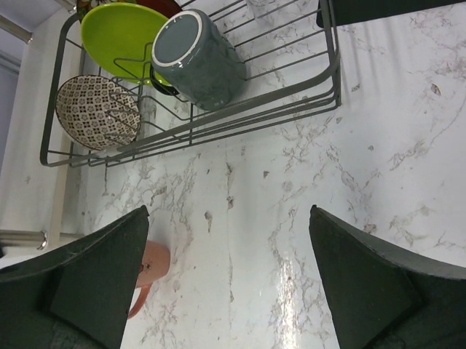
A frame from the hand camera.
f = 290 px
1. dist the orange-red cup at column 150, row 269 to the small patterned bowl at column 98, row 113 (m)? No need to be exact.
about 0.26 metres
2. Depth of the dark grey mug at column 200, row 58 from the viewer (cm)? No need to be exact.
about 30 centimetres
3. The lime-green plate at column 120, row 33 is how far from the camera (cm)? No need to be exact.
about 37 centimetres
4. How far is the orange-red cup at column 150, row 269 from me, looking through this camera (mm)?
about 347 millimetres
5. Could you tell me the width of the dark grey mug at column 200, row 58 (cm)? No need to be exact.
about 8 centimetres
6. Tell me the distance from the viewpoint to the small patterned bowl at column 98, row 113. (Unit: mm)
about 451 millimetres
